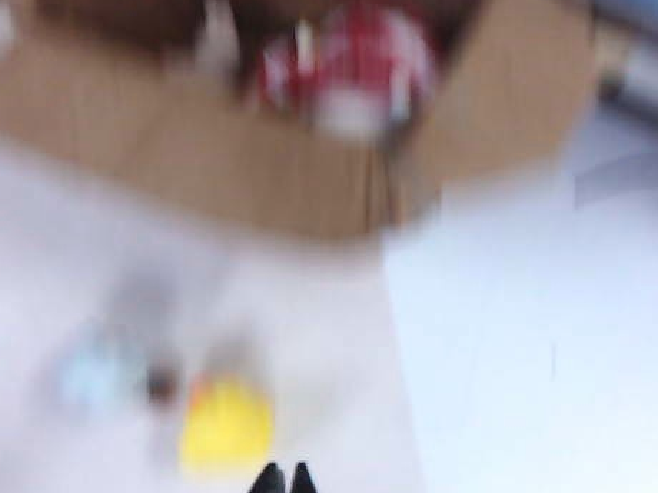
The distance between the lens and the spot at 82,129 is 26.7 centimetres.
Comparing how far the paper box located at 170,157 and the spot at 219,492 are from the camera, the farther is the spot at 219,492.
Out of the spot at 246,253 and the doll located at 352,72, the one further from the camera is the spot at 246,253.
